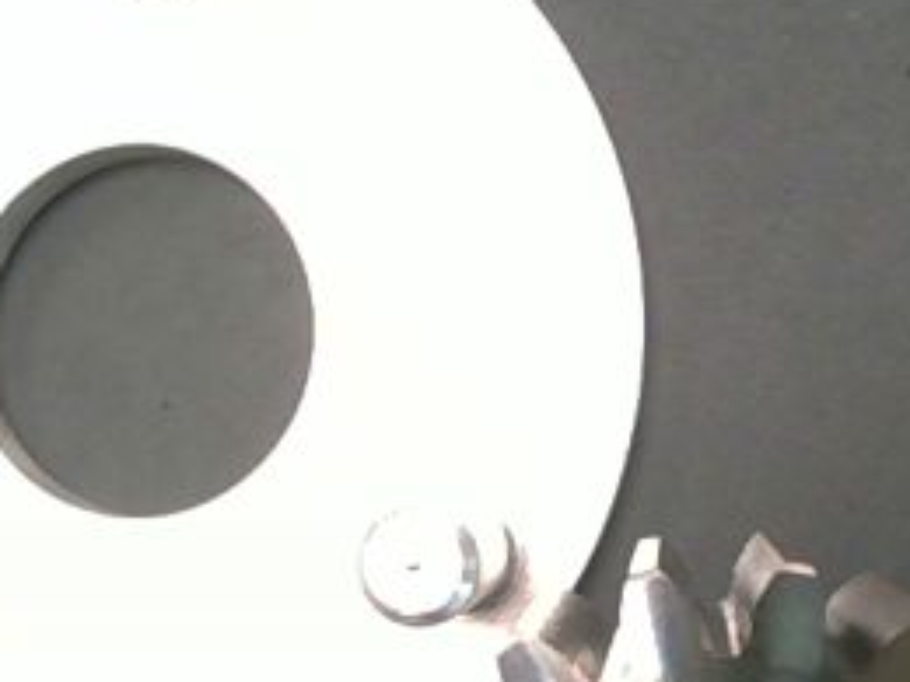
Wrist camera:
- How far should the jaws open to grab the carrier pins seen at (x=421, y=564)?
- Approx. 1.3 cm
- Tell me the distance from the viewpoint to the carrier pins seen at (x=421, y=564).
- Approx. 15.1 cm
